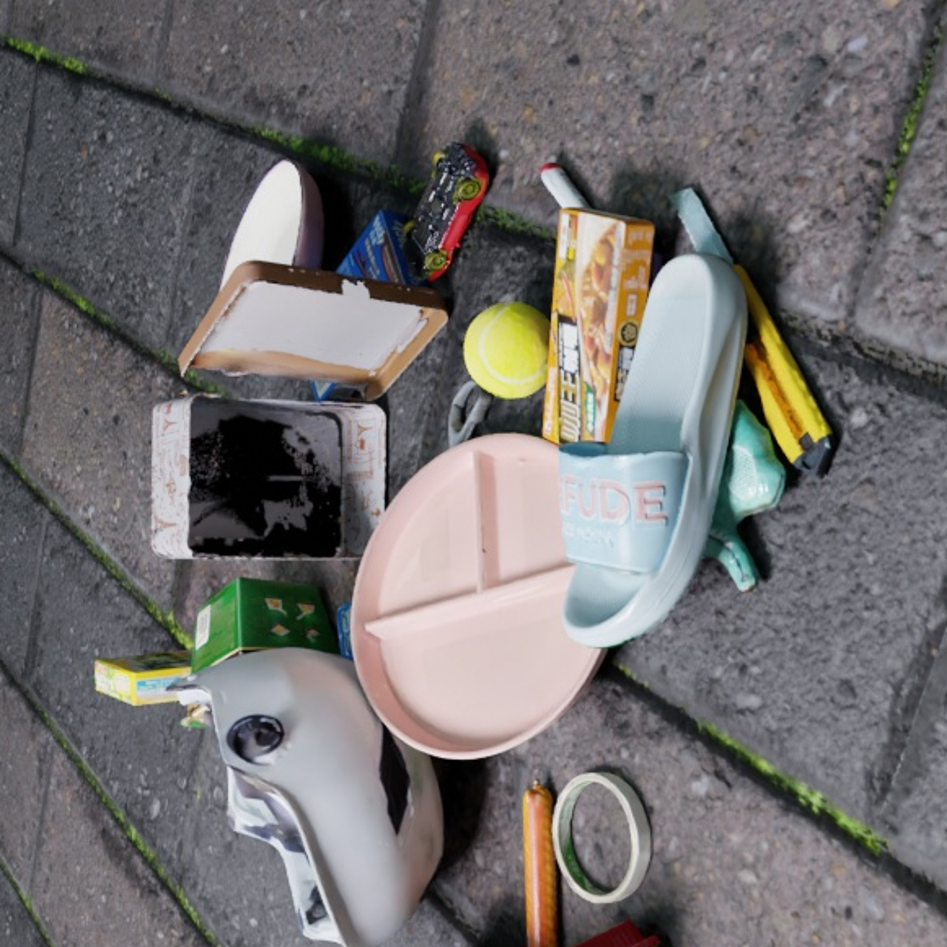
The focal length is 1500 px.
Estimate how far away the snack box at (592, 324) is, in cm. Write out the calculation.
Edges: (607, 212), (587, 443)
Actual size across the line of sight ≈ 15.0 cm
Size in the image = √((607 - 587)² + (443 - 212)²) = 232 px
Depth = focal length · actual size / size in the image = 1500 · 15.0 / 232 = 97.0 cm
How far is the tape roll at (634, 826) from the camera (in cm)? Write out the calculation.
Edges: (601, 770), (601, 904)
Actual size across the line of sight ≈ 8.9 cm
Size in the image = 904 - 770 = 134 px
Depth = focal length · actual size / size in the image = 1500 · 8.9 / 134 = 99.6 cm
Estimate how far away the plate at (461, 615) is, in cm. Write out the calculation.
Edges: (477, 437), (477, 759)
Actual size across the line of sight ≈ 22.2 cm
Size in the image = 759 - 437 = 322 px
Depth = focal length · actual size / size in the image = 1500 · 22.2 / 322 = 103.4 cm
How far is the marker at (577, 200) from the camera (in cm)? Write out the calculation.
Edges: (538, 168), (647, 269)
Actual size across the line of sight ≈ 9.9 cm
Size in the image = √((647 - 538)² + (269 - 168)²) = 149 px
Depth = focal length · actual size / size in the image = 1500 · 9.9 / 149 = 99.7 cm
